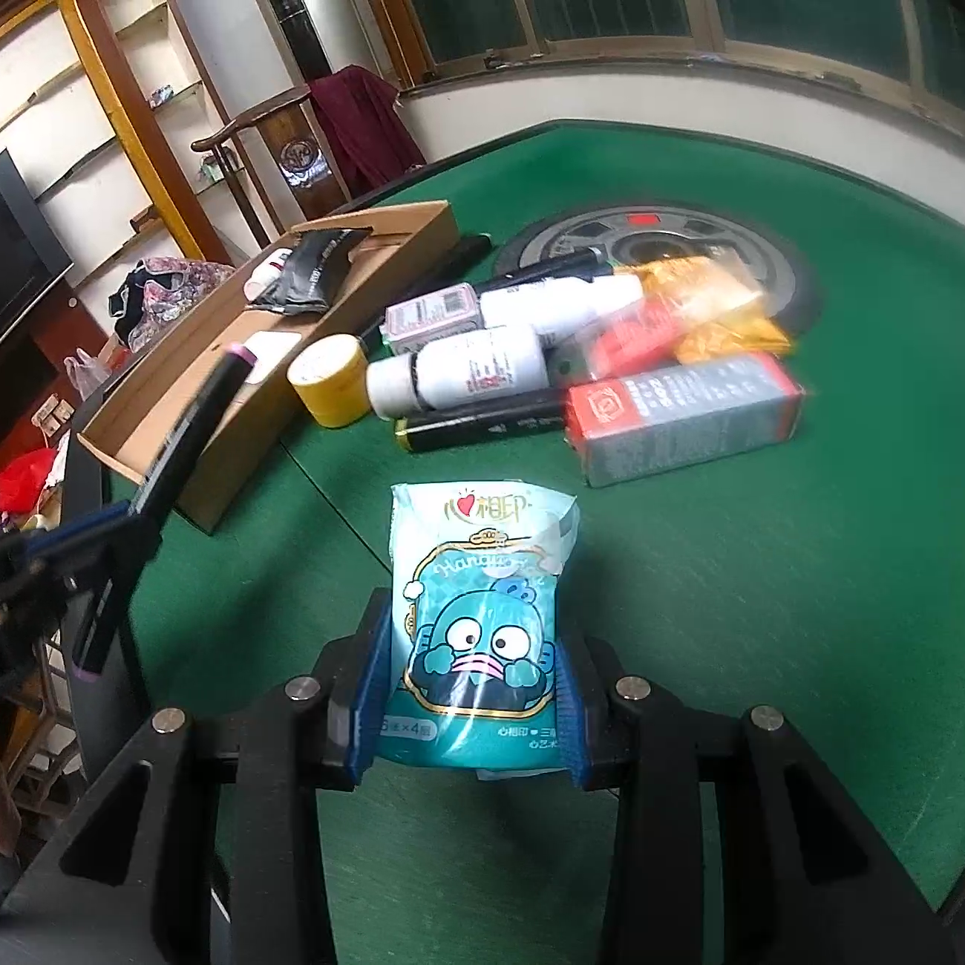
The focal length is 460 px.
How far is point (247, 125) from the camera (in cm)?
74.9
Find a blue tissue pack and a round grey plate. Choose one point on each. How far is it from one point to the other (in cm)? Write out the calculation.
Blue tissue pack: at (477, 602), depth ≈ 9.7 cm
Round grey plate: at (659, 238), depth ≈ 26.8 cm
Difference across the image ≈ 24.3 cm
Depth difference = 26.8 - 9.7 = 17.1 cm
Straight-line distance = sqrt(difference across the image^2 + depth difference^2) = sqrt(24.3^2 + 17.1^2) = 29.7 cm
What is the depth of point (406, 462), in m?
0.20
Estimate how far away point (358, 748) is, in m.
0.07
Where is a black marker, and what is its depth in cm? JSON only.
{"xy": [481, 427], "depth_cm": 19.0}
